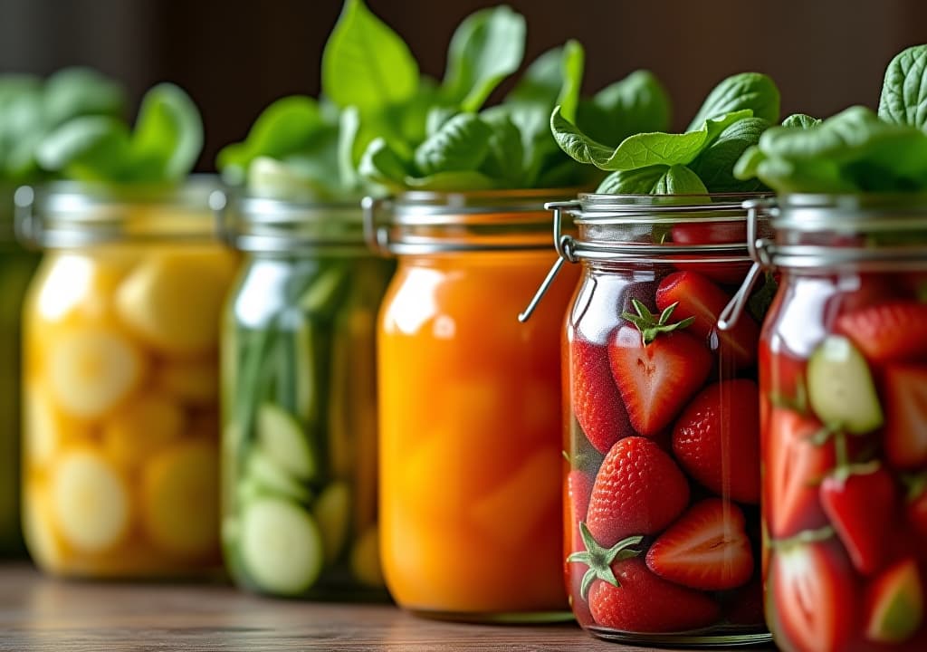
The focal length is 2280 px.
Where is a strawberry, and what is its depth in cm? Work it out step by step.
Position in the image: (638, 592)
Endpoints: (569, 558), (704, 626)
Size in the image = sqrt((704 - 569)**2 + (626 - 558)**2) = 151 px
Physical size ~ 4.6 cm
Depth = focal length * physical size / size in the image = 2280 * 4.6 / 151 = 69.5 cm
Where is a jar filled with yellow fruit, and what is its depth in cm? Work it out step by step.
Position in the image: (121, 378)
Endpoints: (121, 576), (124, 189)
Size in the image = sqrt((124 - 121)**2 + (576 - 189)**2) = 387 px
Physical size ~ 15.2 cm
Depth = focal length * physical size / size in the image = 2280 * 15.2 / 387 = 89.6 cm
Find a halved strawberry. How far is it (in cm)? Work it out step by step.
Position in the image: (656, 368)
Endpoints: (654, 314), (656, 433)
Size in the image = sqrt((656 - 654)**2 + (433 - 314)**2) = 119 px
Physical size ~ 3.6 cm
Depth = focal length * physical size / size in the image = 2280 * 3.6 / 119 = 69.0 cm
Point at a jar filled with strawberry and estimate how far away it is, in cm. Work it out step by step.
Position in the image: (662, 421)
Endpoints: (651, 195), (669, 644)
Size in the image = sqrt((669 - 651)**2 + (644 - 195)**2) = 449 px
Physical size ~ 13.7 cm
Depth = focal length * physical size / size in the image = 2280 * 13.7 / 449 = 69.6 cm
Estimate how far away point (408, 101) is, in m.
0.84
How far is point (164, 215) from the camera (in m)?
0.91
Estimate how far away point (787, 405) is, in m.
0.65
